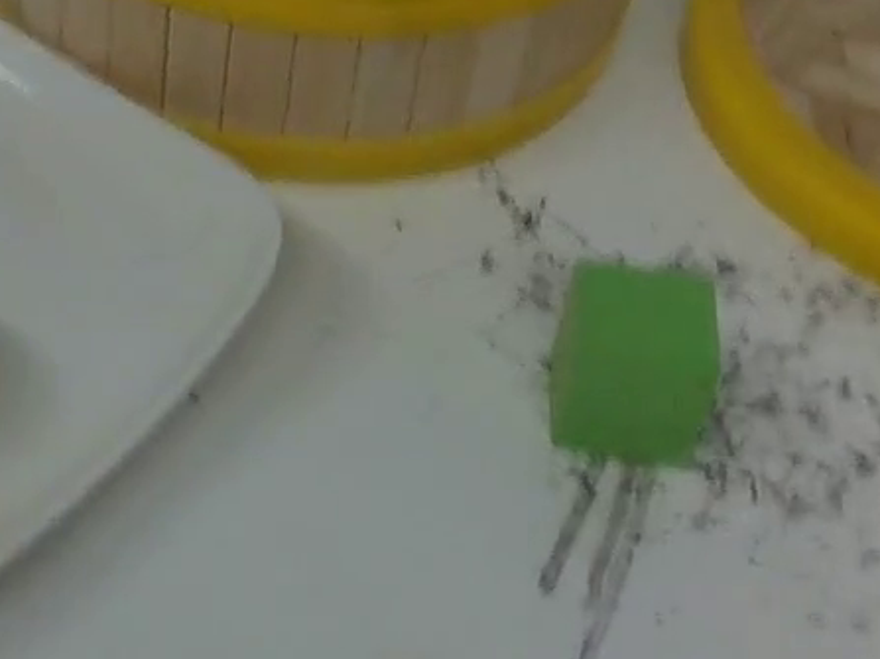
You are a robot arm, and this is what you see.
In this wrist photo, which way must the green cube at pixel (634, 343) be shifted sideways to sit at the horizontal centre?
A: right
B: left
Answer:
B
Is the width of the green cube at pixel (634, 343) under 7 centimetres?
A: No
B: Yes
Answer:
B
